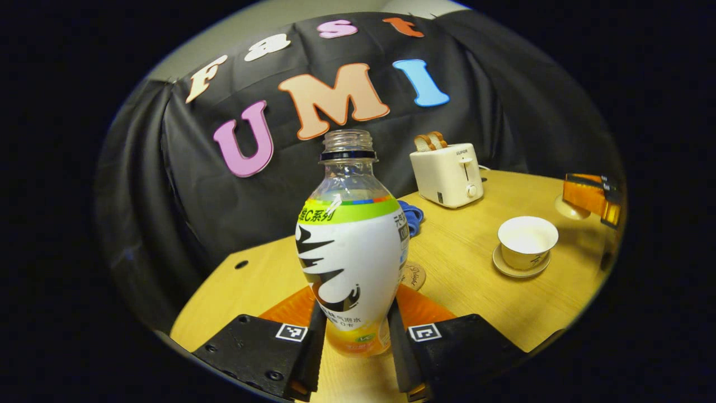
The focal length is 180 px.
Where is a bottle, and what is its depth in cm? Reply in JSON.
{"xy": [351, 257], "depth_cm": 7.6}
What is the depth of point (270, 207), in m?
0.738
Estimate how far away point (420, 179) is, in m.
0.596
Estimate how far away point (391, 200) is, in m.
0.092
